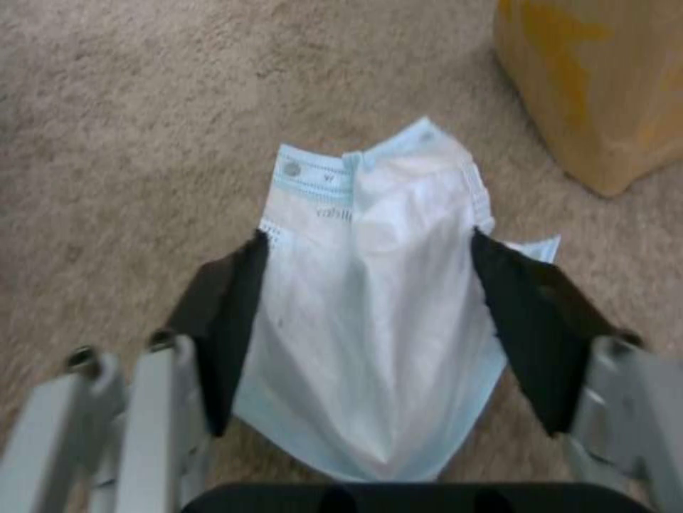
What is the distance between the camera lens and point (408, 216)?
12.3cm

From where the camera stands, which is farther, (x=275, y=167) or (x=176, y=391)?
(x=275, y=167)

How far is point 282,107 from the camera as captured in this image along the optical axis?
191 millimetres

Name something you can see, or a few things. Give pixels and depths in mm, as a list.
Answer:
- pale blue-white wrapper (370, 320): 111 mm

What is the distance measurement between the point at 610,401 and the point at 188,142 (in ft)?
0.623

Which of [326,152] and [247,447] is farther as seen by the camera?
[326,152]

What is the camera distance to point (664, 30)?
0.337 ft

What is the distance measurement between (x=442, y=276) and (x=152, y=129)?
166mm

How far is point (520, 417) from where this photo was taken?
113 mm

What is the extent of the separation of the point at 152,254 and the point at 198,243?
20 millimetres

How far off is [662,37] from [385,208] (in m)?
0.090

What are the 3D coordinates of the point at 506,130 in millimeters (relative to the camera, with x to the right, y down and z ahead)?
(81, -47, 171)

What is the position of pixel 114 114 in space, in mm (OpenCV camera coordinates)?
(-132, -61, 199)

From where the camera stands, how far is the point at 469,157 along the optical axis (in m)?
0.139

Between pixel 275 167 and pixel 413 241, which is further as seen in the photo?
pixel 275 167

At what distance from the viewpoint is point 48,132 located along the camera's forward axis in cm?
19.4

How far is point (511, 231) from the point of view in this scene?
0.145 m

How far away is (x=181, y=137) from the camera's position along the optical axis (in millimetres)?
185
